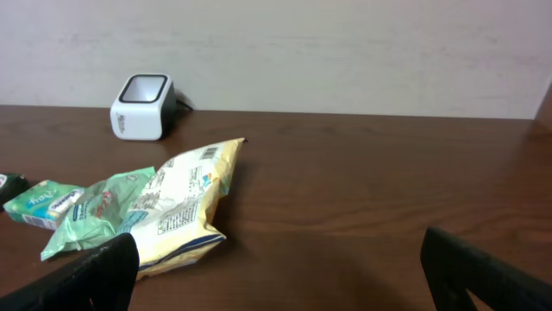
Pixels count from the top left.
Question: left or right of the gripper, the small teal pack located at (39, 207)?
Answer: left

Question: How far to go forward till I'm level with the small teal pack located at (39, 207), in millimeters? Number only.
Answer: 180

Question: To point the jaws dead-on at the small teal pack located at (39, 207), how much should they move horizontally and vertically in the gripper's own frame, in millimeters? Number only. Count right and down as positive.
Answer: -260, 110

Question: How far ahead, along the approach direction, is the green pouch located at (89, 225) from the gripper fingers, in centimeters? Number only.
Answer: 14.7

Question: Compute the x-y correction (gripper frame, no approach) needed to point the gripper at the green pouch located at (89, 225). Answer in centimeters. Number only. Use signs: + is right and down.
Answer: -18.3, 10.7

